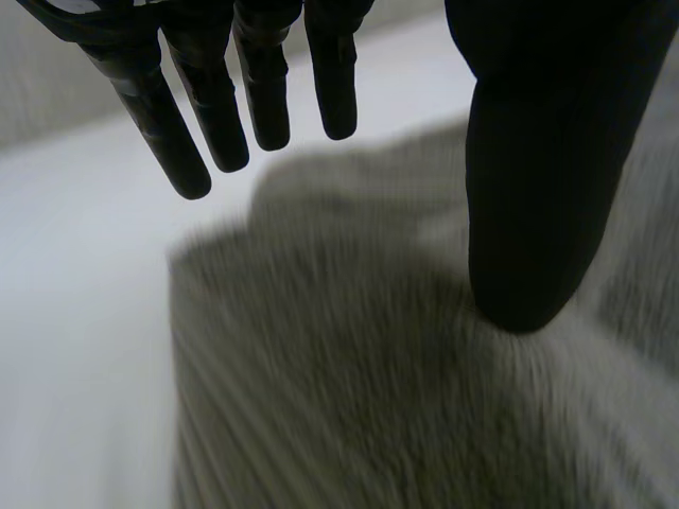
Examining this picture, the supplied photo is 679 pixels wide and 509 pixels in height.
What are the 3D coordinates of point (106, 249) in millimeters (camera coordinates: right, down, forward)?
(-190, -7, 336)

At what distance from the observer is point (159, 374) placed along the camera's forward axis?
26.4 cm

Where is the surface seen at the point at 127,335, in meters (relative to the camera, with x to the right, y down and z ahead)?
(-0.146, 0.053, 0.285)

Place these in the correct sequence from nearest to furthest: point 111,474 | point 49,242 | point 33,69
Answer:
point 111,474 < point 49,242 < point 33,69

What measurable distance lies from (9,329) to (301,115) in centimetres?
30.7

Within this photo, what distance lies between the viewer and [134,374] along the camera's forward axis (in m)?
0.27

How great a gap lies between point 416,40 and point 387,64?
0.08 m

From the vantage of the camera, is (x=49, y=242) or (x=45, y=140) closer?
(x=49, y=242)

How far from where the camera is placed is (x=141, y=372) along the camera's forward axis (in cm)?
26.6

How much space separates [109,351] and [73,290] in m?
0.07

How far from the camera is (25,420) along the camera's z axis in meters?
0.25

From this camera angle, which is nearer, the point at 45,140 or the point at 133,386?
the point at 133,386

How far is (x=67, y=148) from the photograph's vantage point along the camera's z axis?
19.06 inches

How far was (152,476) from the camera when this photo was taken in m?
0.23

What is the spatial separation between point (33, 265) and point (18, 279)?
14mm

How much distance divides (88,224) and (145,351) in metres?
0.15

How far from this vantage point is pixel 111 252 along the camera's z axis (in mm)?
333

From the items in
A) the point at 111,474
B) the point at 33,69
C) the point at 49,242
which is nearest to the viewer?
the point at 111,474

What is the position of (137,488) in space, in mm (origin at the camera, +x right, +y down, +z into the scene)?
(-109, 124, 222)

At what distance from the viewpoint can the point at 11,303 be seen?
30.9 centimetres

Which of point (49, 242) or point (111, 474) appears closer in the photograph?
point (111, 474)

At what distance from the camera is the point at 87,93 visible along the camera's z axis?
52.3cm

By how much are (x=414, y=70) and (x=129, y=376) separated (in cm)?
40.1
